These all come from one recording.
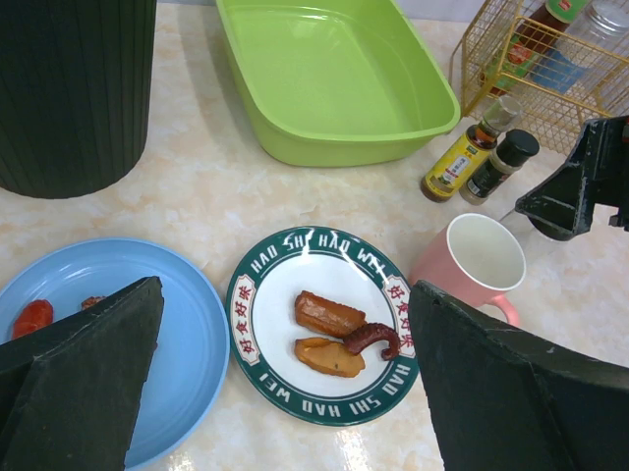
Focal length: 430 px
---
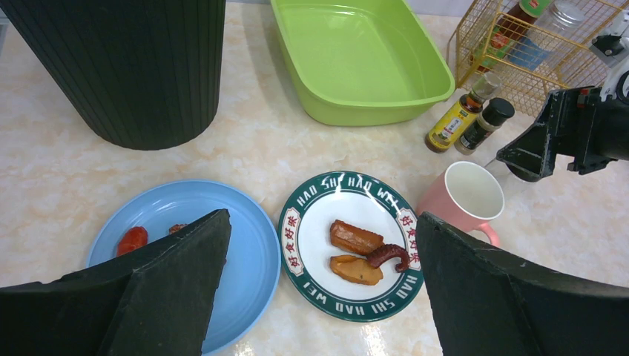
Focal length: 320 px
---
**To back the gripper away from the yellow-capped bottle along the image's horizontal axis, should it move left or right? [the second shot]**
left

